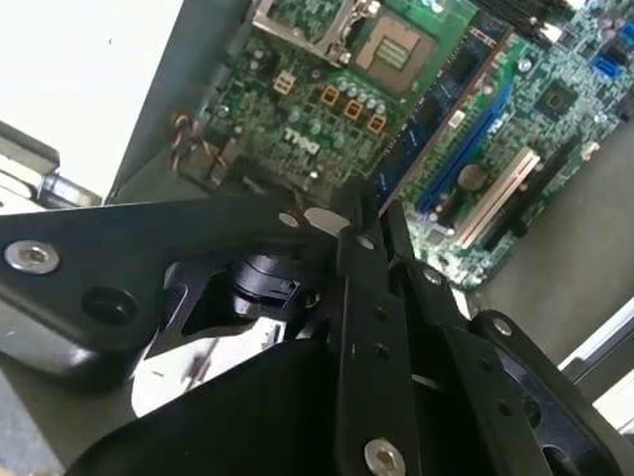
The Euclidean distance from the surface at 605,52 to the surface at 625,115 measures 4.6 centimeters.
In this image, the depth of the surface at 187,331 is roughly 9.7 centimeters.
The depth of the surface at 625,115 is 32.8 centimeters.
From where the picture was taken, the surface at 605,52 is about 31.0 centimeters away.
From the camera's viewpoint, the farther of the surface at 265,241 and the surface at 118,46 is the surface at 118,46.
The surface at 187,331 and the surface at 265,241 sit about 2.2 centimeters from each other.
